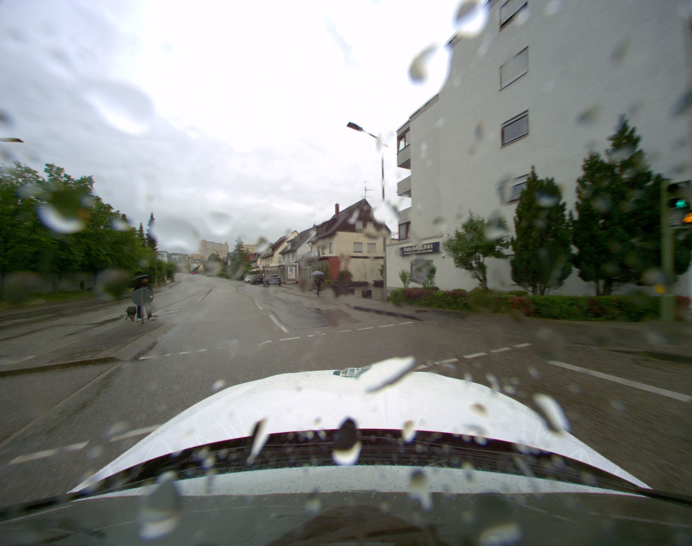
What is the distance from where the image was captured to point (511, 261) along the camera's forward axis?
882cm

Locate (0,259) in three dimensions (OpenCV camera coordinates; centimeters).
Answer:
(-2039, -66, 1506)

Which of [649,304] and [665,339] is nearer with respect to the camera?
[665,339]

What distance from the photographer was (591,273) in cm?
745

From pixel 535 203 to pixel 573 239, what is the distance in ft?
5.25

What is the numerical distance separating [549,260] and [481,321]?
110 inches

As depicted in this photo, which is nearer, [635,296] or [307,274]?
[635,296]

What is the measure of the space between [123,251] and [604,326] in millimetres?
36783

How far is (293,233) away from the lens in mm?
61893

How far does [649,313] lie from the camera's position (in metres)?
6.86

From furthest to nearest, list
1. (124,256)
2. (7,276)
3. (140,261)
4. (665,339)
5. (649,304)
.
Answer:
1. (140,261)
2. (124,256)
3. (7,276)
4. (649,304)
5. (665,339)

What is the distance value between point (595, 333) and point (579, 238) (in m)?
3.45

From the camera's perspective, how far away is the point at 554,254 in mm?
7530

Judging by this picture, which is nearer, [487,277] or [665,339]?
[665,339]

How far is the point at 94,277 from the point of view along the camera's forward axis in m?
27.5

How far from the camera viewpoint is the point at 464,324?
713cm

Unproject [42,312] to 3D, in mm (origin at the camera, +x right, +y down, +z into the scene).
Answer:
(-17313, 2290, 14549)

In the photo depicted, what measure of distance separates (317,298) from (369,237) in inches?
700

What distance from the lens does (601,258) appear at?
7.20 m

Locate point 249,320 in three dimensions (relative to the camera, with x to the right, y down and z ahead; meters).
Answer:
(-3.69, 1.77, 9.42)

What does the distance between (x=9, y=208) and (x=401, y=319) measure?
2639cm

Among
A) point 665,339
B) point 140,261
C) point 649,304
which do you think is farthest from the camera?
point 140,261

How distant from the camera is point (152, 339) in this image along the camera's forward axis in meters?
6.75
